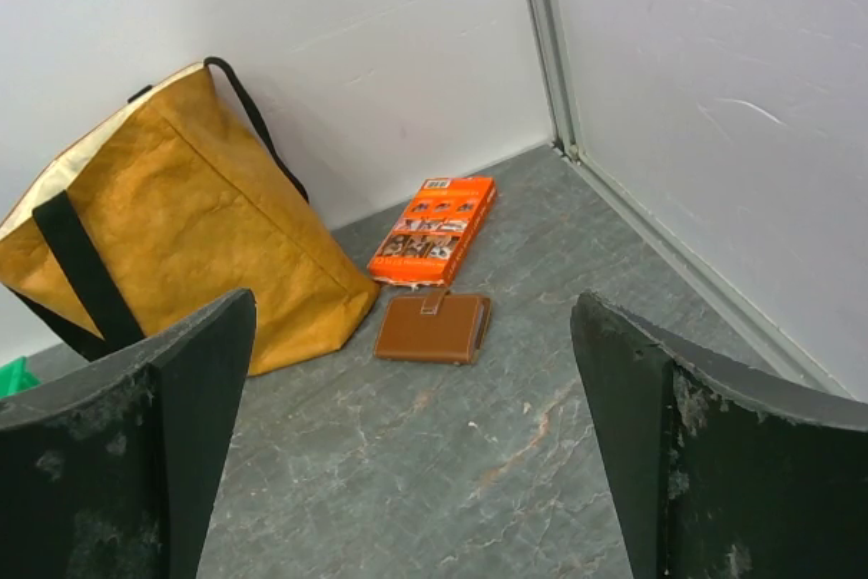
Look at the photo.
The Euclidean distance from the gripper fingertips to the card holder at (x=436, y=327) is 16.0 in.
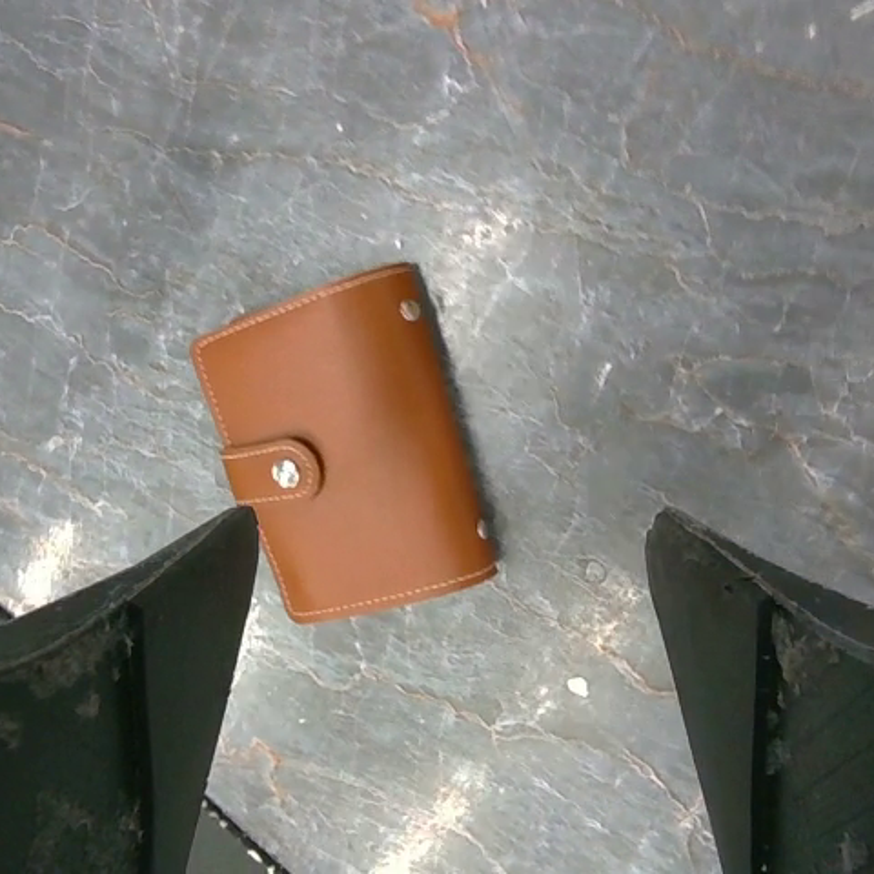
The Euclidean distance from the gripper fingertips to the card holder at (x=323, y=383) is 3.7 in.
